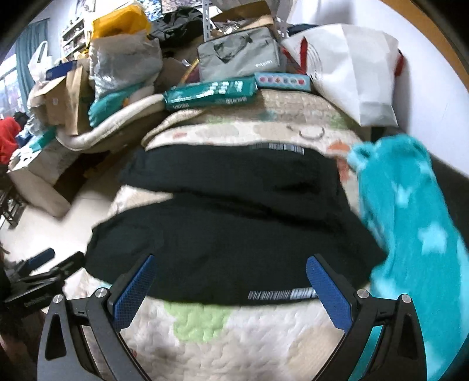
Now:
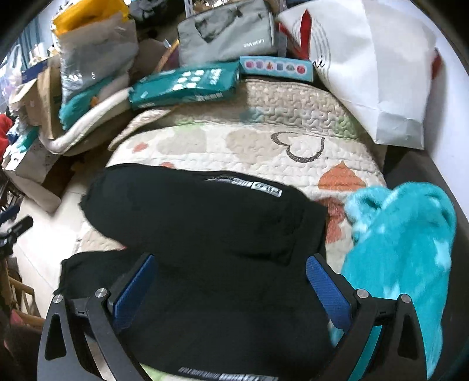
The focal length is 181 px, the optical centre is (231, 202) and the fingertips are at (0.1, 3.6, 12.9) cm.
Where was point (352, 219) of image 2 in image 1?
[354, 166]
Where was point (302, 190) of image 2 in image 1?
[317, 150]
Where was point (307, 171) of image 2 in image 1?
[316, 144]
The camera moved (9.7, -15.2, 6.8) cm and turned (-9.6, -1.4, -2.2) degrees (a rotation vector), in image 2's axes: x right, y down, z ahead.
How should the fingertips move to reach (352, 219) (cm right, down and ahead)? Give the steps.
Match in image 1: (354, 166)
Lens distortion: too large to triangulate
Depth by eye ≈ 24.8 cm
Right of the camera ≈ 19.8 cm
Down from the camera ≈ 2.9 cm
From the fingertips = (right, down, depth) − fingertips = (19.8, 2.9, 24.8) − (0.1, 3.6, 12.9) = (19.7, -0.7, 11.9) cm
Between the fingers? no
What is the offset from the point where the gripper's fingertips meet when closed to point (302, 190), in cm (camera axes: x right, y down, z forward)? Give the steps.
Match in image 1: (317, 150)
Lens distortion: too large to triangulate
Depth by eye ≈ 27.9 cm
Right of the camera ≈ 11.5 cm
Down from the camera ≈ -1.8 cm
From the fingertips = (right, down, depth) − fingertips = (11.5, -1.8, 27.9) − (0.1, 3.6, 12.9) = (11.4, -5.4, 15.0) cm
Between the fingers? no
